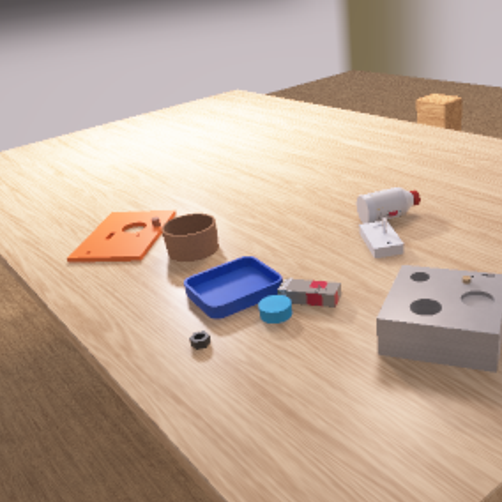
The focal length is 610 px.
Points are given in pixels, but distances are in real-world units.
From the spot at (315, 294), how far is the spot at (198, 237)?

~28 centimeters

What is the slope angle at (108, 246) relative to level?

~1°

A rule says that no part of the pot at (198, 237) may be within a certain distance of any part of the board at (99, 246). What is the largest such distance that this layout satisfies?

~4 centimeters

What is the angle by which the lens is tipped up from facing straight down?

~64°

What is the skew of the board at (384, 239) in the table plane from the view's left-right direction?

~85°

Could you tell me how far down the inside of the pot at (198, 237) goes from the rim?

~5 centimeters

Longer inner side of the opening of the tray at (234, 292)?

~13 centimeters

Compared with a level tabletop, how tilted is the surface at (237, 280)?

~1°

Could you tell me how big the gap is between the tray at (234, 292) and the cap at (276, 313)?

~2 centimeters

